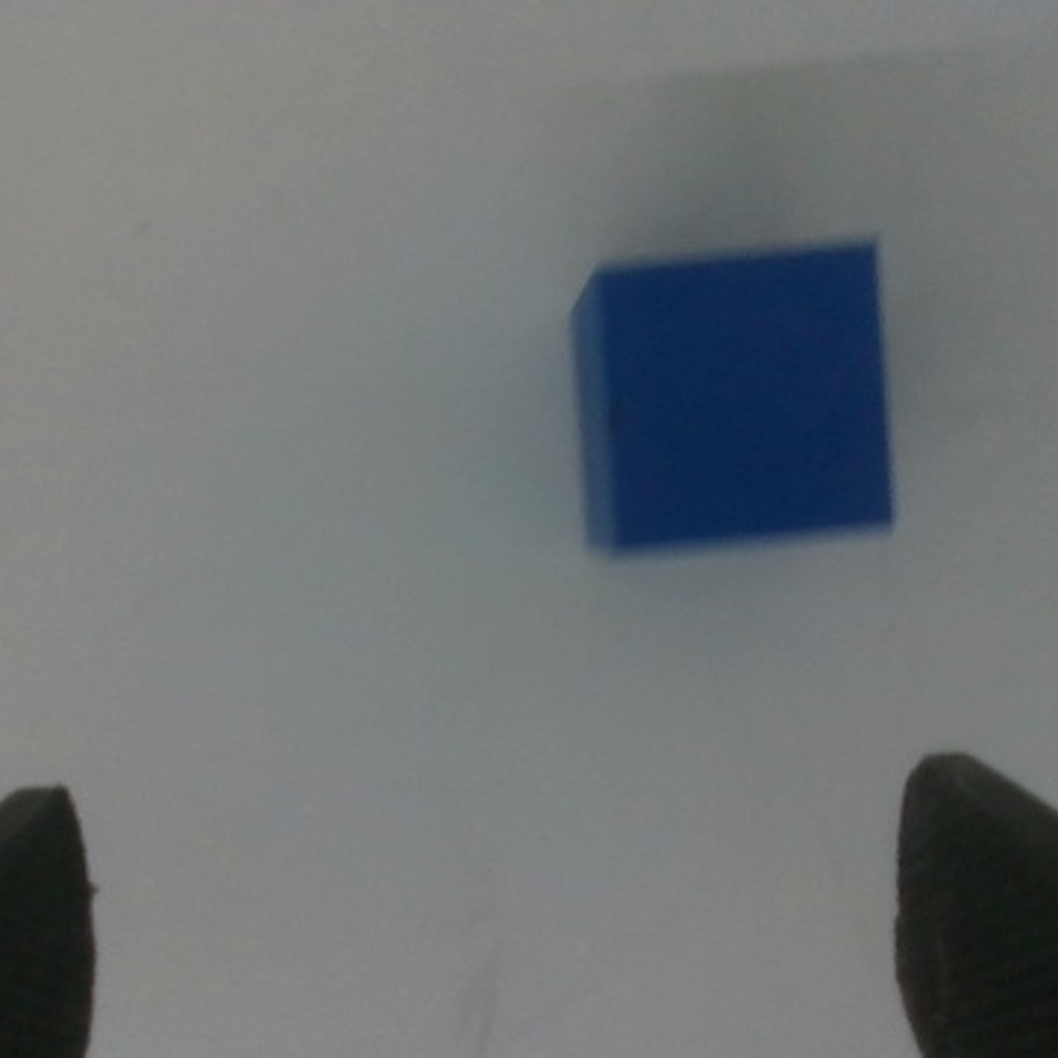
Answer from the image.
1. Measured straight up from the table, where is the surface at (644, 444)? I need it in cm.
5.1
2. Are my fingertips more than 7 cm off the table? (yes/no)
Yes
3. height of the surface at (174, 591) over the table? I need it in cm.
0.0
